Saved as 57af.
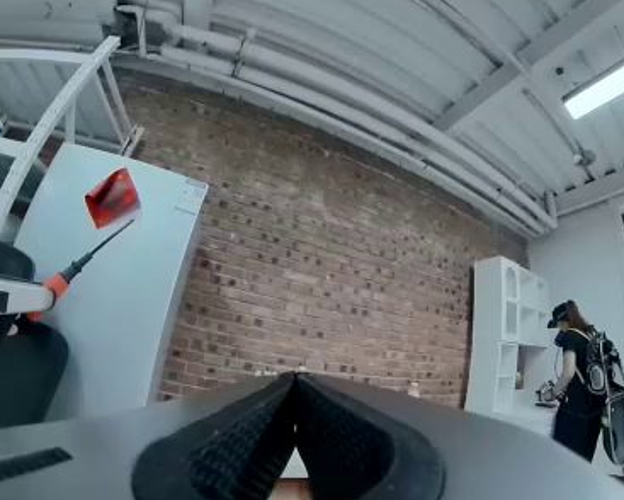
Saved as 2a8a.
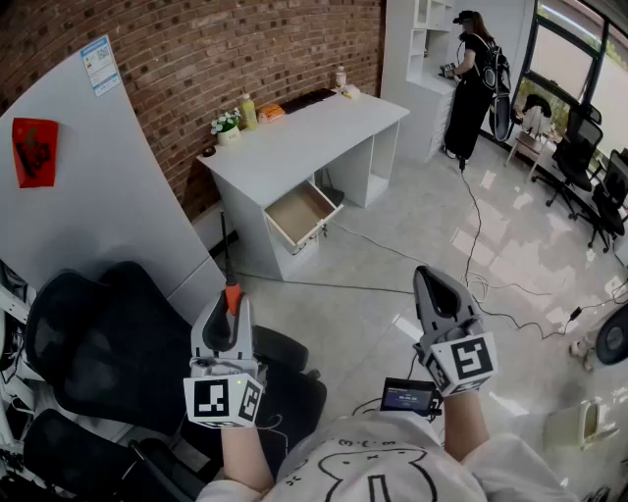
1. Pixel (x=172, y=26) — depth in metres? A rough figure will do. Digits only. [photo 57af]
1.0
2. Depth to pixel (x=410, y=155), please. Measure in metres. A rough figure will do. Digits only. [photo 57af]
1.8
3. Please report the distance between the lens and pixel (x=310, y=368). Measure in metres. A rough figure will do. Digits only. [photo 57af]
1.4
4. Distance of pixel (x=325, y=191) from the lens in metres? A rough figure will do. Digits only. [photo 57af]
1.6
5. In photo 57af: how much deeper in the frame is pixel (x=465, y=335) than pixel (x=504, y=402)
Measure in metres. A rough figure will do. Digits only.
0.4
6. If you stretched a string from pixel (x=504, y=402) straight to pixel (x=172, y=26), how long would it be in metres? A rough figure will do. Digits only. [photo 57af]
3.2
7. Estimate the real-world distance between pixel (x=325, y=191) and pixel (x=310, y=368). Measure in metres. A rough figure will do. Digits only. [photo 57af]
1.1
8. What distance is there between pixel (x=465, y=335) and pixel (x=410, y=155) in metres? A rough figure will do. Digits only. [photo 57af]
1.5
